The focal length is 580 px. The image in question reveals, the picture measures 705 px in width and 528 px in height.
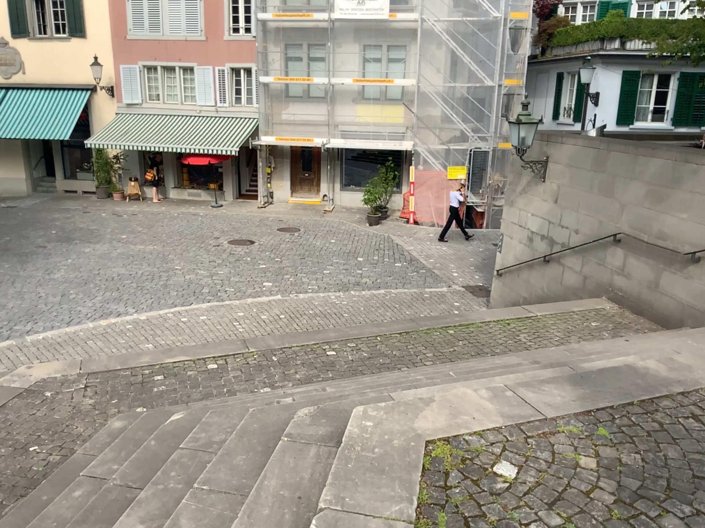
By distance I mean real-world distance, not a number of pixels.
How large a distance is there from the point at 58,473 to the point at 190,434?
3.53ft

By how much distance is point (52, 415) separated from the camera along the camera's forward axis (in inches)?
191

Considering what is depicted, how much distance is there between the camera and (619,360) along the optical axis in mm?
3383

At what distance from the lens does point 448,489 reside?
2.19 metres

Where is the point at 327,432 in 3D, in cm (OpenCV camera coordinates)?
(-9, 79, 274)

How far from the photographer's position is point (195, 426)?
3402mm

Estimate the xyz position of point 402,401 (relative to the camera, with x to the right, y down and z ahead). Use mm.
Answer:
(267, 662, 2797)

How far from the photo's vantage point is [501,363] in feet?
11.6

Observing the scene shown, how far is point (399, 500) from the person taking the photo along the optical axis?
6.86ft

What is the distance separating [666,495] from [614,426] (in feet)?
1.56

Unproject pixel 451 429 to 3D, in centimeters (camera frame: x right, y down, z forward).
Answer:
(47, 73, 258)

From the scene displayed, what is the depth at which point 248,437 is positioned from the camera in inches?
118

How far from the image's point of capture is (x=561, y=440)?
254 cm

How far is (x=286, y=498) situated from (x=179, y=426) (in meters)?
1.44

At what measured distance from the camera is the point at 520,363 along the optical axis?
3436 mm
